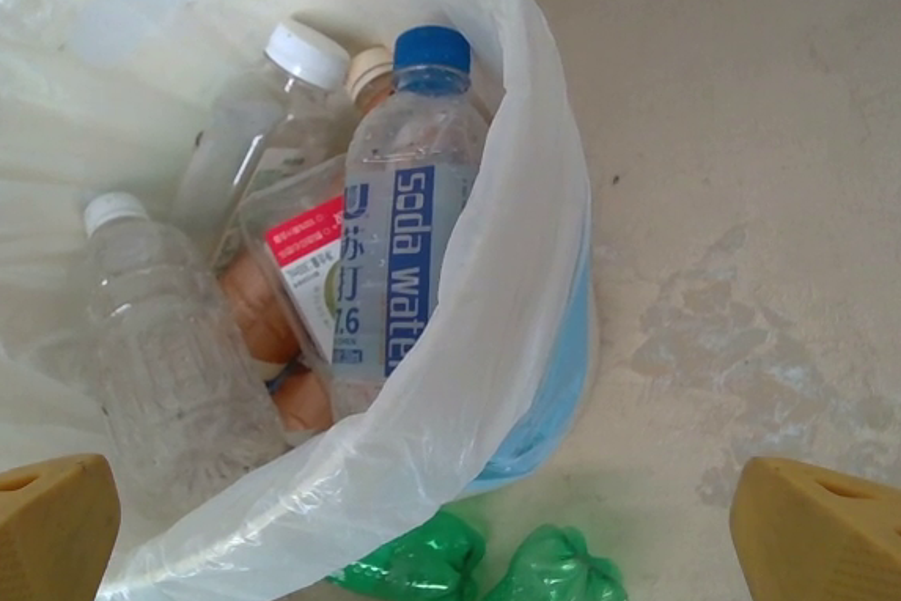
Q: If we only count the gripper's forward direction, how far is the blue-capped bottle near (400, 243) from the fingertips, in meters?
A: 0.130 meters
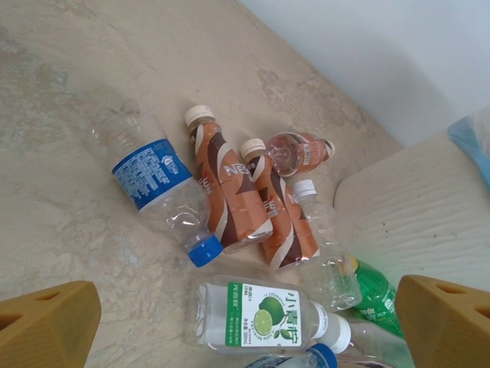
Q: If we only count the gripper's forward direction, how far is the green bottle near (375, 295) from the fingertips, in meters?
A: 0.219 meters
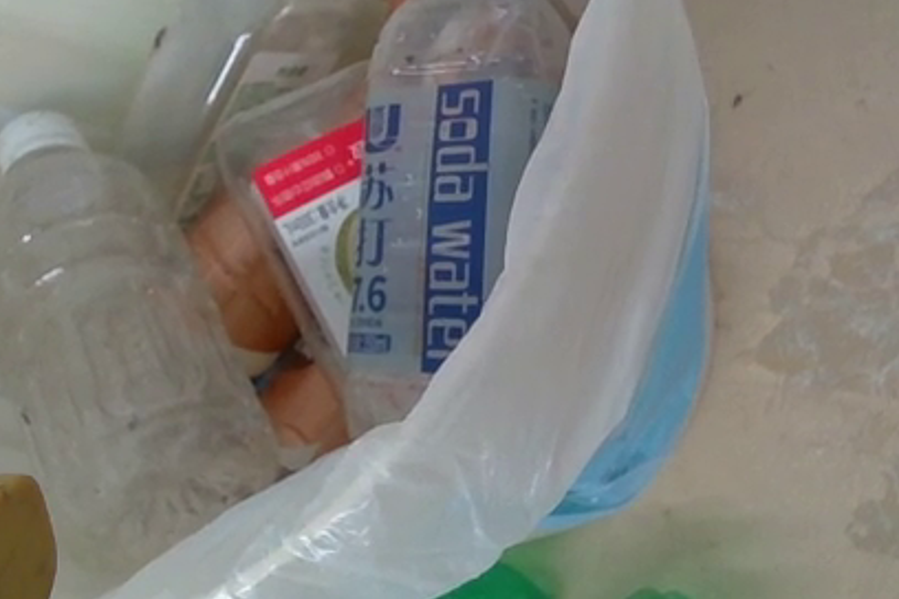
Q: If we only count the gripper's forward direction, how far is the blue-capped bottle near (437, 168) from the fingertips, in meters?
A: 0.134 meters
